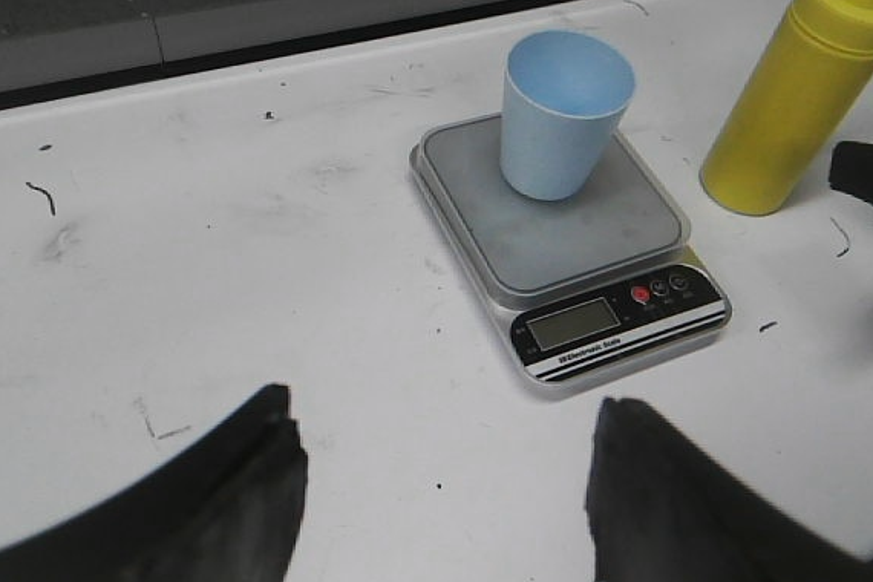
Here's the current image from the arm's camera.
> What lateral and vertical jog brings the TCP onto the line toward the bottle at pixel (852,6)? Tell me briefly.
I'd say 222 millimeters right and 62 millimeters up.
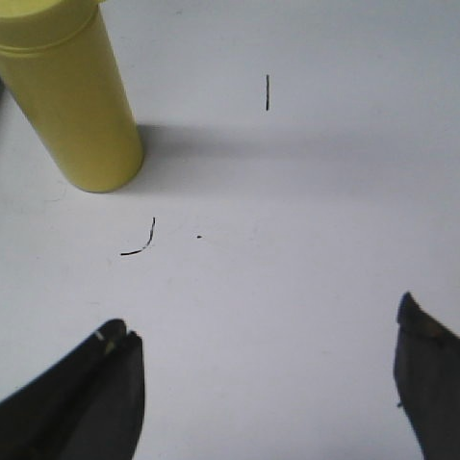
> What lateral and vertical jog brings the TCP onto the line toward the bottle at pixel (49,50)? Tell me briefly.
I'd say 103 millimeters left and 67 millimeters up.
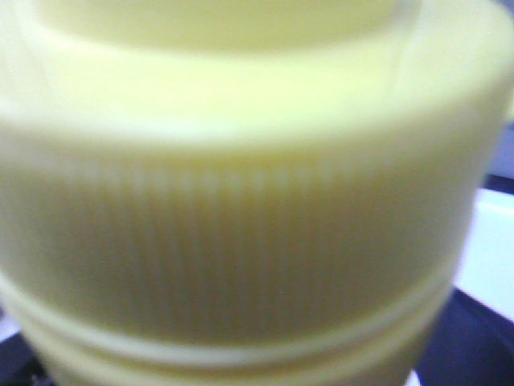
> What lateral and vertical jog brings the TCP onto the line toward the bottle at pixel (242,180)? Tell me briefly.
I'd say 6 millimeters left and 28 millimeters up.
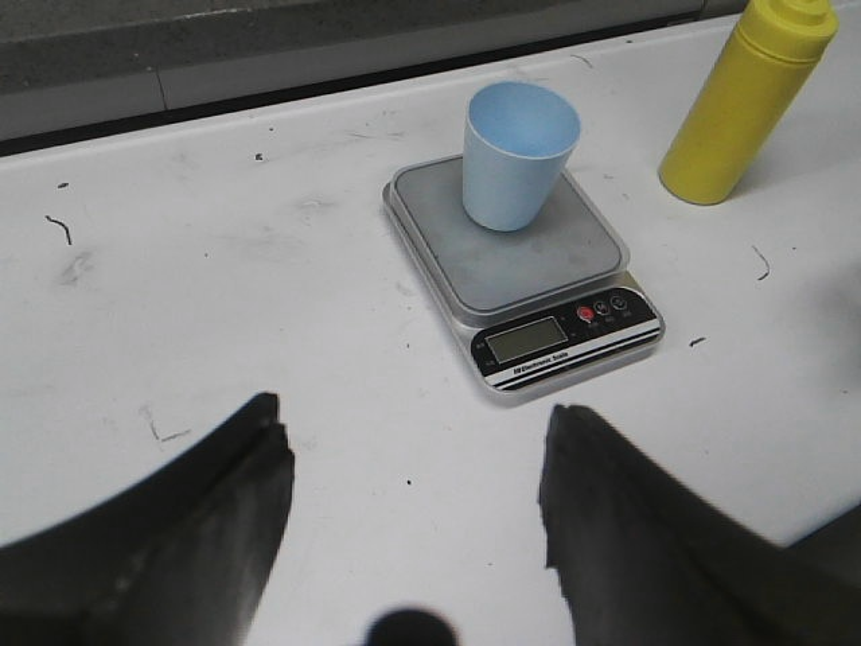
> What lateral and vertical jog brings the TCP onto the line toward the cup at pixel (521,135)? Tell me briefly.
I'd say 68 millimeters right and 15 millimeters up.
